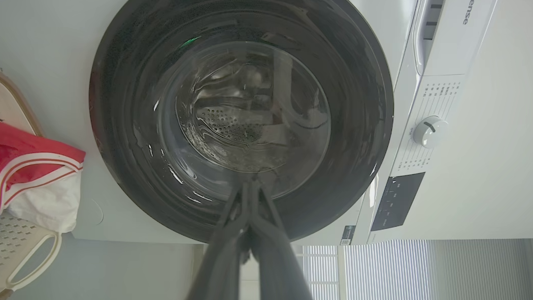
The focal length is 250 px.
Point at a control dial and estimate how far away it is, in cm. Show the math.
Position in the image: (430, 132)
Endpoints: (422, 145), (438, 116)
Span in the image = sqrt((438 - 422)^2 + (145 - 116)^2) = 33 px
True span ≈ 5.6 cm
Distance from the camera = focal length * true span / span in the image = 250 * 5.6 / 33 = 42.4 cm
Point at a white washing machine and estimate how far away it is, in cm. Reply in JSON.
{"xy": [35, 34], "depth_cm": 37.1}
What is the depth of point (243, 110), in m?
0.475
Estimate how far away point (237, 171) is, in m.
0.544
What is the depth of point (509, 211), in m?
0.599
